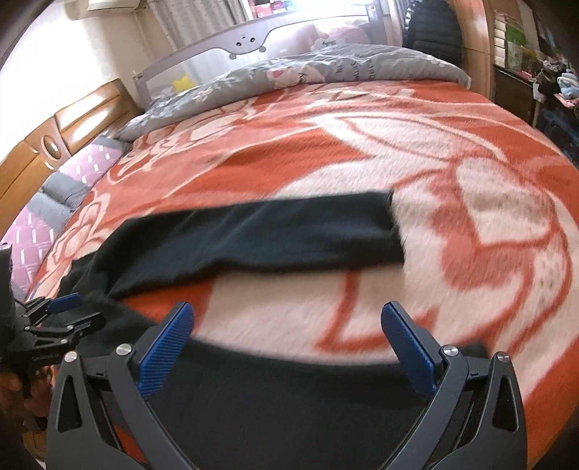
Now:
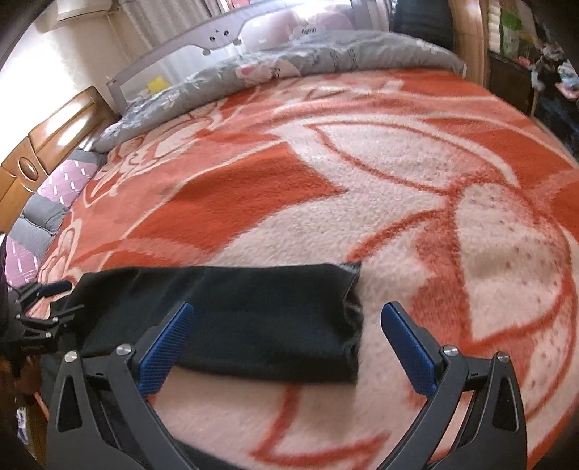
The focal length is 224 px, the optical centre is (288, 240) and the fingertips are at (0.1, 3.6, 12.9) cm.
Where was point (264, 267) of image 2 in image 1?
[318, 197]
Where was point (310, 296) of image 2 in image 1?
[359, 210]
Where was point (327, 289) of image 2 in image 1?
[372, 205]
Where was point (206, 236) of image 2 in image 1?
[258, 186]
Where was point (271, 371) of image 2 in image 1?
[333, 260]
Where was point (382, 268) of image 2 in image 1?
[407, 197]
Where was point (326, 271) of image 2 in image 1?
[369, 196]
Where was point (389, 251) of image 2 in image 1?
[411, 189]
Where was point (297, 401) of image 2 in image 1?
[357, 284]
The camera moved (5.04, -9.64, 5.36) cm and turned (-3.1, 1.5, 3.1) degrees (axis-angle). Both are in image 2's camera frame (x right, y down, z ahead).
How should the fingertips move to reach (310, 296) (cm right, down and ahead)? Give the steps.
Match in image 1: (359, 210)
Lens distortion: small
With the camera's turn undone = (359, 210) rotated by (3.1, -1.5, -3.1) degrees = (351, 194)
Disparity in y = 194 - 296 = -102 px
Pixels from centre = 194 - 240 = -46 px
Depth = (focal length * move down - pixels from centre * move ahead) / disparity = (224 * (-9.64) - (-46) * 5.36) / (-102) = (-2159.36 - (-246.56)) / (-102) = -1912.8 / (-102) = 18.8 cm
Right of the camera = (x - centre x) * depth / focal length = (310 - 288) * 18.8 / 224 = 1.8 cm
Down from the camera = (y - centre y) * depth / focal length = (296 - 240) * 18.8 / 224 = 4.7 cm
From the fingertips = (right, down, depth) - fingertips = (1.8, 4.7, 18.8) - (0.1, 3.6, 12.9) = (1.7, 1.1, 5.9) cm
Would the fingertips close on that exact spot? no
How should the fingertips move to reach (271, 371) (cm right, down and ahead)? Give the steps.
Match in image 1: (333, 260)
Lens distortion: too large to triangulate
Depth by eye: about 15.1 cm
Right of the camera: about -1.3 cm
Down from the camera: about 10.1 cm
From the fingertips = (right, down, depth) - fingertips = (-1.3, 10.1, 15.1) - (0.1, 3.6, 12.9) = (-1.4, 6.5, 2.2) cm
Would the fingertips close on that exact spot? no
